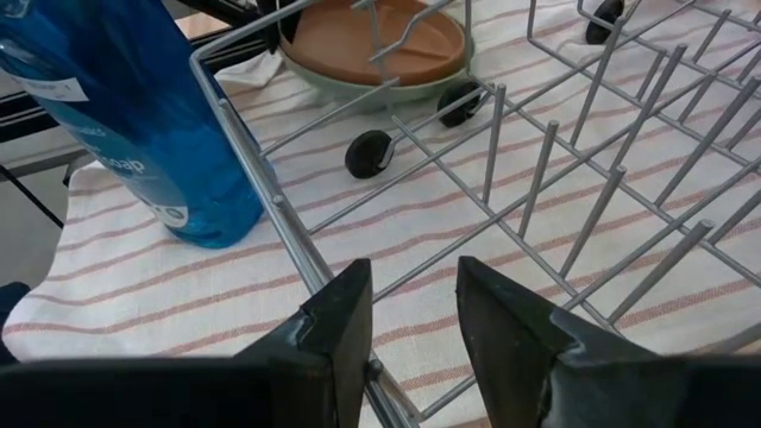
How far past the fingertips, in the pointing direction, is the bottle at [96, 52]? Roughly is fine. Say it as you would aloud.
one hundred seventeen millimetres
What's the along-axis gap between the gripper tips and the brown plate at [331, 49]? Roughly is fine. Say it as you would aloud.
two hundred eighty-three millimetres
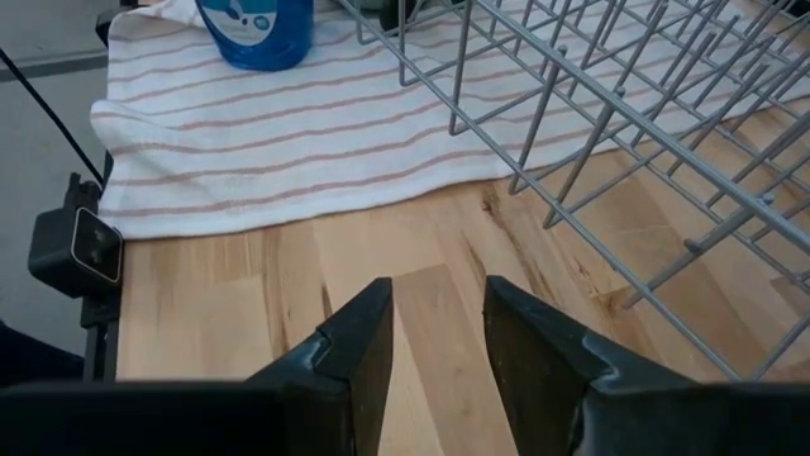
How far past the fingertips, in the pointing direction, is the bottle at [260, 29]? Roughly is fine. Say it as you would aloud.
three hundred five millimetres
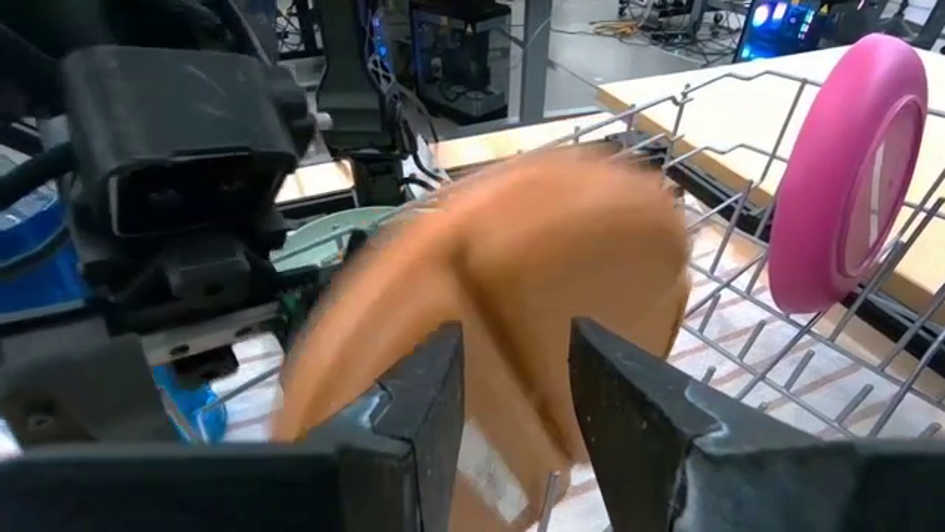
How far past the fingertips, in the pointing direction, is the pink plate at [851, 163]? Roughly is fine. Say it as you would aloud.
one hundred seventy-five millimetres
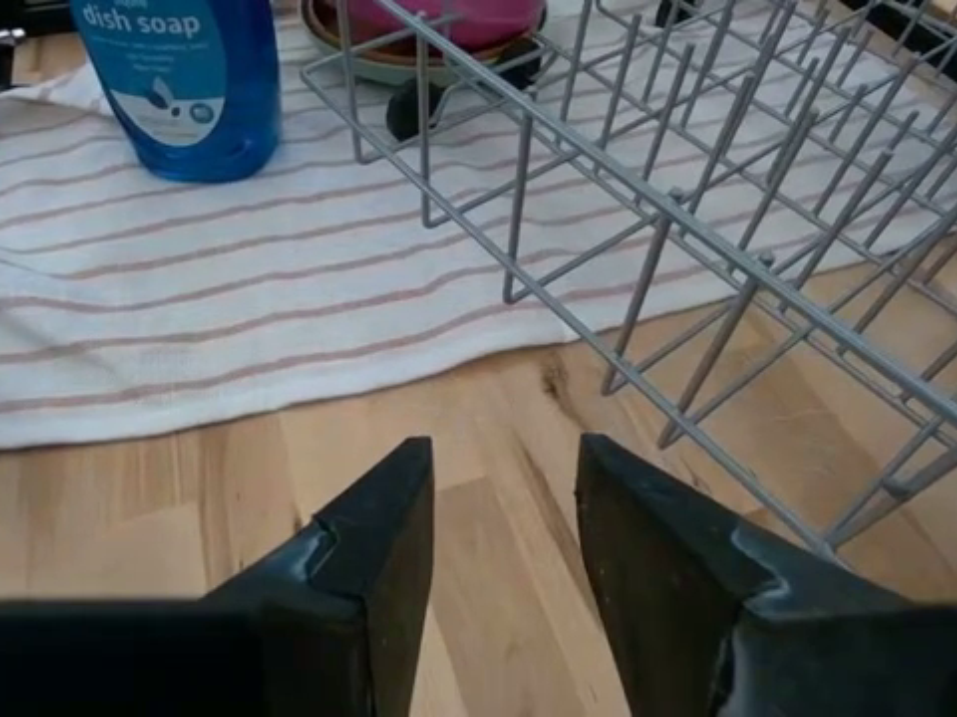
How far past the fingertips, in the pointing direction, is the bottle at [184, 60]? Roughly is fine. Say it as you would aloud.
two hundred eighty-seven millimetres
